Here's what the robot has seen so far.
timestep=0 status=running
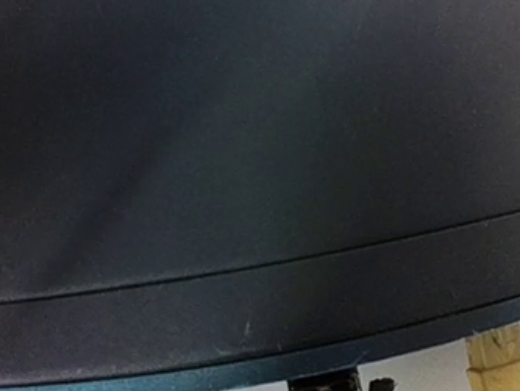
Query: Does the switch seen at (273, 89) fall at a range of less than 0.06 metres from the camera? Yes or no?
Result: no
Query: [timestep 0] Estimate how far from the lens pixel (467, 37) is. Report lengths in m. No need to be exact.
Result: 0.11
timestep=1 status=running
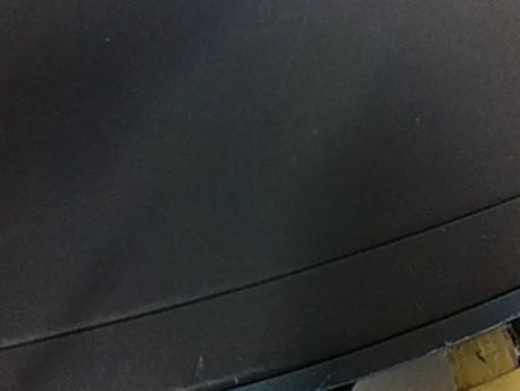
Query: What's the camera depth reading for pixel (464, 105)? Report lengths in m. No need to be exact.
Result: 0.10
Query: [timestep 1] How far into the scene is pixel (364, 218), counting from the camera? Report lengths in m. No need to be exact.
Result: 0.10
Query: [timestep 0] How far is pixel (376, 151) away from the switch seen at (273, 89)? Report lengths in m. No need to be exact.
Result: 0.02
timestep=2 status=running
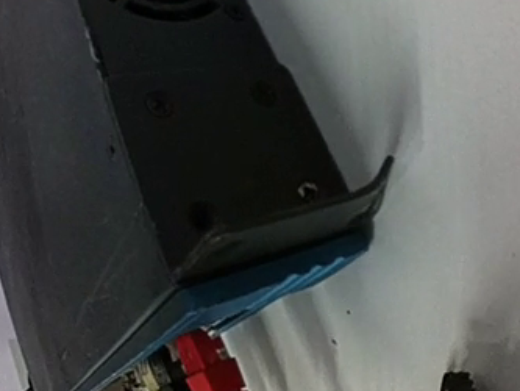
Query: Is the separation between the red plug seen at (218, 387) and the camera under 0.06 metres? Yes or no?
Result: no
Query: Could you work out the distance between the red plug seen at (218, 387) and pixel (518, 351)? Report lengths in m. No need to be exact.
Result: 0.07
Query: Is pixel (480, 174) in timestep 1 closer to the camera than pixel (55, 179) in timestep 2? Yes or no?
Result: yes
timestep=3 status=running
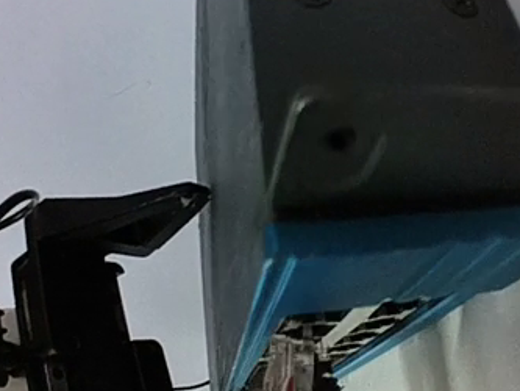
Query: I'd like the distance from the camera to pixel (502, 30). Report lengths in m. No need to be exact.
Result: 0.07
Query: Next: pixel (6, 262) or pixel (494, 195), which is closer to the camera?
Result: pixel (494, 195)
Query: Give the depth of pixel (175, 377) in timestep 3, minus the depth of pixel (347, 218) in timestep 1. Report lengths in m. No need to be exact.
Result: 0.80
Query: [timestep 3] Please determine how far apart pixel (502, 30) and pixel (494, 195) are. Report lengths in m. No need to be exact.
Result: 0.03
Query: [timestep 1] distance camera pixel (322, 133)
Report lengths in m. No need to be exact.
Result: 0.10
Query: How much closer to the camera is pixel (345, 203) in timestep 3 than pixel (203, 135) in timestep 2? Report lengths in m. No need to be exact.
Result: 0.05
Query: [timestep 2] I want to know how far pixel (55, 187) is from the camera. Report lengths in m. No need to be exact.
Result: 0.15
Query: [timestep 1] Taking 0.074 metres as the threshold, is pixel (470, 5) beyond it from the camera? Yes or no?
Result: yes
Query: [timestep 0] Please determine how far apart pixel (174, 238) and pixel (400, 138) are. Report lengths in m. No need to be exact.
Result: 0.05
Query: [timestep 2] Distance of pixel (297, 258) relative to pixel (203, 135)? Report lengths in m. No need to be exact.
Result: 0.03
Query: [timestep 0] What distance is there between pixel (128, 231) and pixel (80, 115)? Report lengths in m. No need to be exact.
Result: 0.03
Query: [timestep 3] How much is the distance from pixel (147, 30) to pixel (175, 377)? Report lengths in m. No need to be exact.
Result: 0.58
